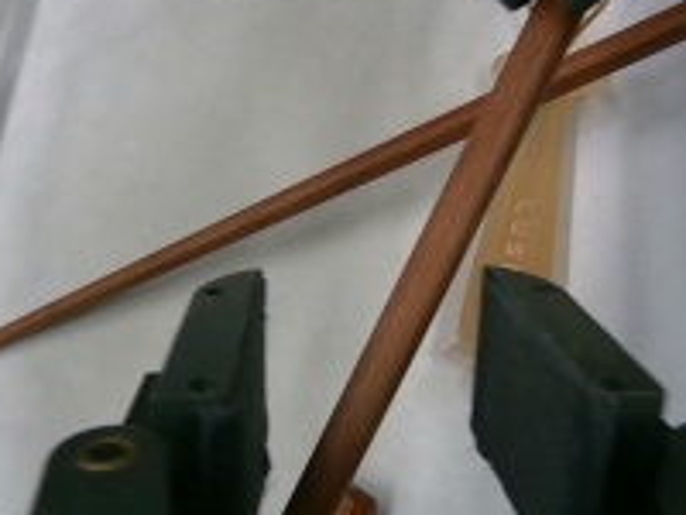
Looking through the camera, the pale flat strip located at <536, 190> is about 17.1 cm away.
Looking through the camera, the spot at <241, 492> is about 7.2 cm away.
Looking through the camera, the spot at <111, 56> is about 22.2 cm away.
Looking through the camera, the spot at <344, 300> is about 18.1 cm away.
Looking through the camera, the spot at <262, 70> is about 21.0 cm away.
